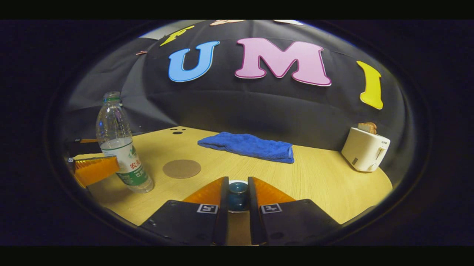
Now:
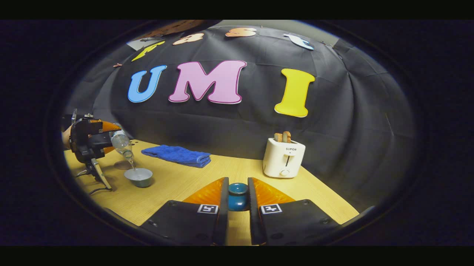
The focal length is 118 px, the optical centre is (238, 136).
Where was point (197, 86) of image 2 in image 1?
[275, 62]
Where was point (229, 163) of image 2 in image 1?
[315, 156]
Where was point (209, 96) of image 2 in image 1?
[294, 75]
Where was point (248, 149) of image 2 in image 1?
[330, 139]
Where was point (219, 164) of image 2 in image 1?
[306, 158]
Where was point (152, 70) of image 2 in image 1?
[198, 46]
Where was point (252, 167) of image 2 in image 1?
[337, 160]
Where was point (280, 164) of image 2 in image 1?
[373, 158]
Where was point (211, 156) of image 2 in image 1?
[293, 147]
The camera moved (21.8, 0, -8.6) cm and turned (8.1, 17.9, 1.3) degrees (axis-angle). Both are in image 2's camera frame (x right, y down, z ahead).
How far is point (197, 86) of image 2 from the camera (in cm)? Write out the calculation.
Match in image 1: (275, 62)
Lens distortion: too large to triangulate
Depth by eye ≈ 52.8 cm
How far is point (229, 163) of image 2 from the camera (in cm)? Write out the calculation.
Match in image 1: (315, 156)
Lens distortion: too large to triangulate
Depth by eye ≈ 53.5 cm
